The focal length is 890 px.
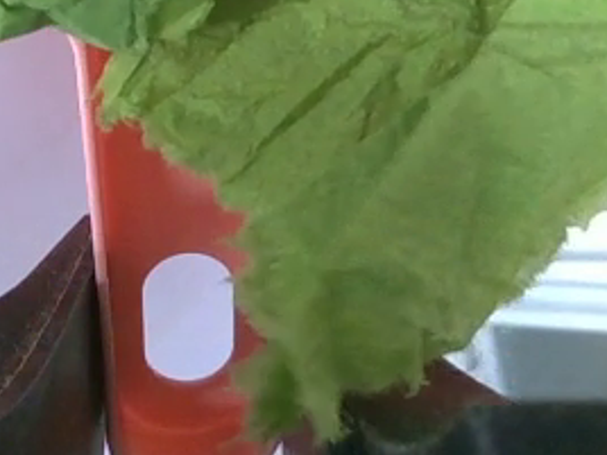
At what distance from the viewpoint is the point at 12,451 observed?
0.07 meters

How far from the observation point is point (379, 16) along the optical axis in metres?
0.09

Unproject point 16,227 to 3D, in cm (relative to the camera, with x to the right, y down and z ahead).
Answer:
(-7.9, 0.0, 24.0)

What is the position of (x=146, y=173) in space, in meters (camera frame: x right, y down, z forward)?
(-0.020, -0.007, 0.110)

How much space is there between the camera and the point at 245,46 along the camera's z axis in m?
0.09

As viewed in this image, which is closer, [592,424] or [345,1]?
[592,424]

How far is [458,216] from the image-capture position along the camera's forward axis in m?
0.08

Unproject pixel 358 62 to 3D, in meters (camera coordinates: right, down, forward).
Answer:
(0.006, -0.017, 0.091)

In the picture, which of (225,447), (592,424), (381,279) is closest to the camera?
(592,424)

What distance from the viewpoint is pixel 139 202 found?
0.11 metres

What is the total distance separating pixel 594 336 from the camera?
473mm

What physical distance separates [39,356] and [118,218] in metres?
0.03

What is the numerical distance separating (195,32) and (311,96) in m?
0.01

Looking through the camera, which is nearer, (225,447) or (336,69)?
(336,69)

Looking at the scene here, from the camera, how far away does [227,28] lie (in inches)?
3.72

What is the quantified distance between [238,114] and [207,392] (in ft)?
0.16

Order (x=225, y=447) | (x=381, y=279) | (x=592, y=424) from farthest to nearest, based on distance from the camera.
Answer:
(x=225, y=447)
(x=381, y=279)
(x=592, y=424)

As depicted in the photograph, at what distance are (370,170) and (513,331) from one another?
425mm

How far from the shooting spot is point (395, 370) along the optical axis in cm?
8.3

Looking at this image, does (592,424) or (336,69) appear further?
(336,69)

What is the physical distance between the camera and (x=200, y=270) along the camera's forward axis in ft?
0.40

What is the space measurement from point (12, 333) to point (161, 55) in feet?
0.11
